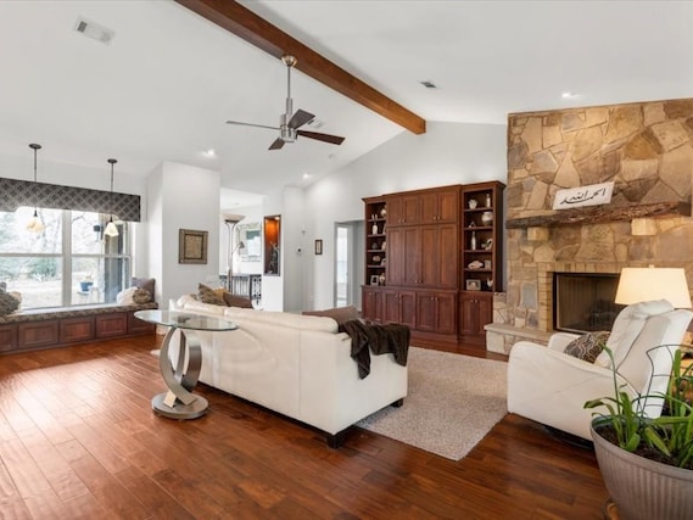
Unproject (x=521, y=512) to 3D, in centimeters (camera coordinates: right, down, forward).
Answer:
(91, 130, 196)

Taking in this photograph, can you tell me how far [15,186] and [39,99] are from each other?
1.78 metres

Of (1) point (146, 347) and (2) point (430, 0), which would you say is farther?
(1) point (146, 347)

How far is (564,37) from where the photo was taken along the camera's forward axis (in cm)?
301

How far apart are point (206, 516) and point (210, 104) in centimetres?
479

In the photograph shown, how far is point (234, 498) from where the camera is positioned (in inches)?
80.8

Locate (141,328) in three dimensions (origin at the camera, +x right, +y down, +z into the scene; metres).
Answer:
(-3.41, 1.14, 6.34)

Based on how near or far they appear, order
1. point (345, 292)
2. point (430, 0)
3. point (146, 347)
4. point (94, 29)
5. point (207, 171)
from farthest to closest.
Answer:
point (345, 292) > point (207, 171) > point (146, 347) > point (94, 29) > point (430, 0)

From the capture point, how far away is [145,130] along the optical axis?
5.48m

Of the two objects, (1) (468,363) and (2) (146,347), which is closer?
(1) (468,363)

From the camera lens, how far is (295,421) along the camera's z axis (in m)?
2.96

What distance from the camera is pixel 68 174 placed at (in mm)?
6054

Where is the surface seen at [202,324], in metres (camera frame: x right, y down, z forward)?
(-1.10, 0.50, 2.91)

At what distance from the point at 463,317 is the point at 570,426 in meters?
3.32

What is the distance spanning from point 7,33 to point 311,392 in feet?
14.0

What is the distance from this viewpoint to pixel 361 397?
2827 millimetres

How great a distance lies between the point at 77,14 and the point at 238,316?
3.04 meters

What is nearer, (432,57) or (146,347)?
(432,57)

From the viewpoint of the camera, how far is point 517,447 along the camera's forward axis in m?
2.63

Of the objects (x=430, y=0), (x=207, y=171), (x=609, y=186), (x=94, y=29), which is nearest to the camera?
(x=430, y=0)

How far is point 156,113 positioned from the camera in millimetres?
5103

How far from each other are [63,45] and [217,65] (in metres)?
1.44

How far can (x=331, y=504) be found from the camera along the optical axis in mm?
2004
